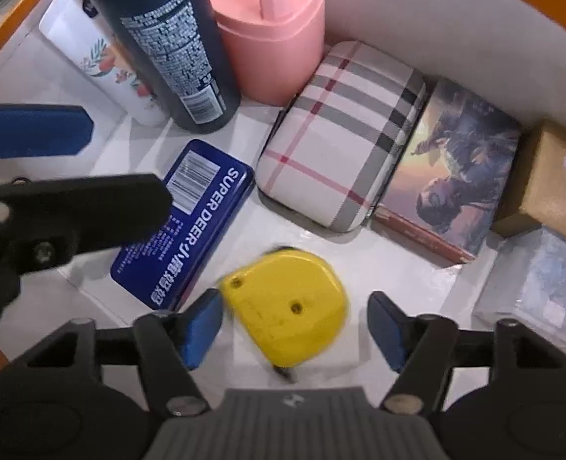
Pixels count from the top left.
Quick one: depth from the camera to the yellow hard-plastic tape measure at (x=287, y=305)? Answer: Looks like 15.8 cm.
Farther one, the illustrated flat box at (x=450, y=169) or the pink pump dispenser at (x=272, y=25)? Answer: It would be the illustrated flat box.
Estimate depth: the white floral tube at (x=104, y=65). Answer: The depth is 14.0 cm.
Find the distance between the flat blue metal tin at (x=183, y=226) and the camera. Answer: Approximately 18.1 cm.
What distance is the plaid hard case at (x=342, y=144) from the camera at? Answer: 17.6 cm.
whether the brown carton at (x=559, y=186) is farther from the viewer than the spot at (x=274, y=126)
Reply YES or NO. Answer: NO
